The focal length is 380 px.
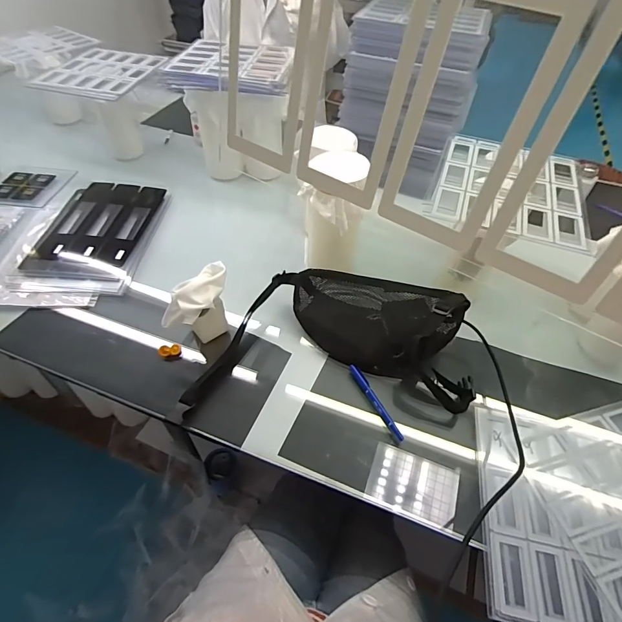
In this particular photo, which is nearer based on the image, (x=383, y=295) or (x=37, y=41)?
(x=383, y=295)

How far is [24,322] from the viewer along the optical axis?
722 mm

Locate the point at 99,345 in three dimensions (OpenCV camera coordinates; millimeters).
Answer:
(-392, 64, 703)

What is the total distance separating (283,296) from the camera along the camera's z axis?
792mm

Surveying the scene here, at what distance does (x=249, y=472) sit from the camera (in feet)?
3.455

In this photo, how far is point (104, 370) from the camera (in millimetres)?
711

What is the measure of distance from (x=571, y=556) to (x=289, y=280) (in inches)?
22.21

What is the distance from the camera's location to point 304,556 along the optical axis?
1.909ft

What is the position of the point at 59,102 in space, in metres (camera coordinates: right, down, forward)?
(-0.755, -0.627, 1.142)

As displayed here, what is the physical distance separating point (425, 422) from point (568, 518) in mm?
225

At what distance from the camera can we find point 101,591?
3.575ft

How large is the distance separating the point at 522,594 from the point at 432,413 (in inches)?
9.76

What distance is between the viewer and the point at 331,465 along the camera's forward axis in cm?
54.9

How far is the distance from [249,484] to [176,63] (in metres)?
1.060

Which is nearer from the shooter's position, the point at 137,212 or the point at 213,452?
the point at 137,212

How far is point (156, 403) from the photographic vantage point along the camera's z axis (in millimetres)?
724

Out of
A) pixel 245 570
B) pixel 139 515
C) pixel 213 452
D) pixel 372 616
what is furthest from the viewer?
pixel 139 515

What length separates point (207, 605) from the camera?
467 mm

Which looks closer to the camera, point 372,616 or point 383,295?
point 372,616

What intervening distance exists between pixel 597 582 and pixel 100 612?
1.245 meters

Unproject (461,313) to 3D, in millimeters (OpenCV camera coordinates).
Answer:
(244, 5, 615)

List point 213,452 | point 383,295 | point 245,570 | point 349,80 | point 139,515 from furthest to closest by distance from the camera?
point 139,515 > point 213,452 > point 349,80 > point 383,295 > point 245,570

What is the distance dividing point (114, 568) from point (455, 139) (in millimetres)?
1426
